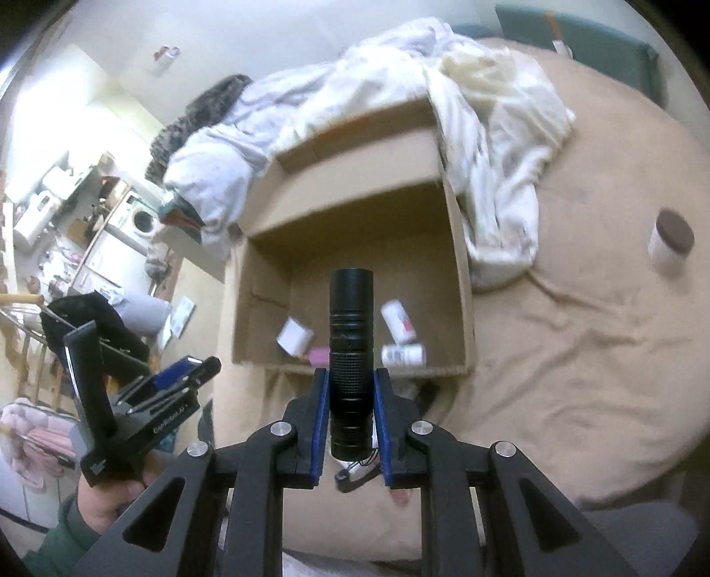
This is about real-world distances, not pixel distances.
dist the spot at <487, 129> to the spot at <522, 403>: 40.4 centimeters
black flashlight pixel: <350, 356>
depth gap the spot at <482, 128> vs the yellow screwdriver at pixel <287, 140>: Yellow screwdriver not visible
